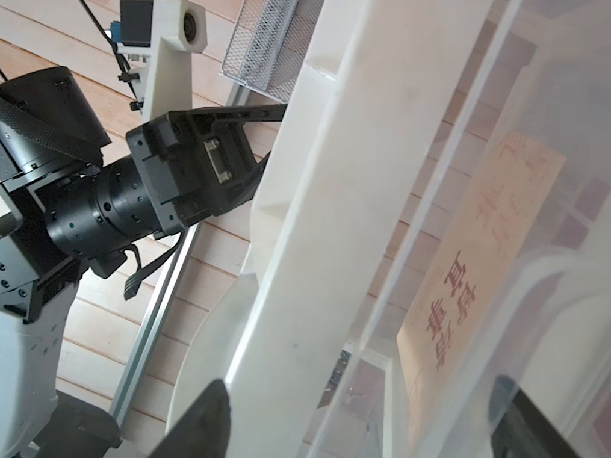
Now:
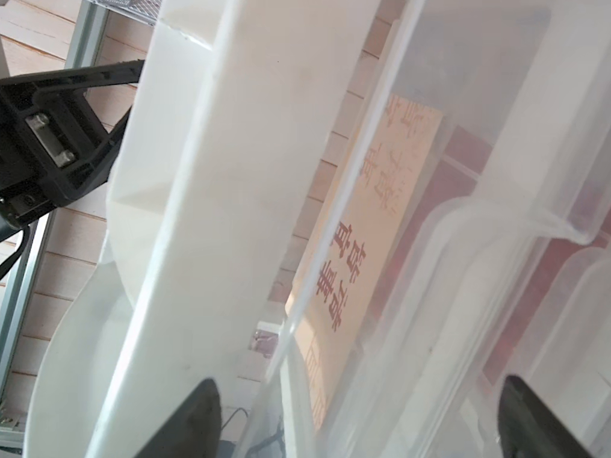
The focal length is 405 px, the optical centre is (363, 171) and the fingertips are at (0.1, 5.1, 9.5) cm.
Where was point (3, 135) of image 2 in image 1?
[187, 153]
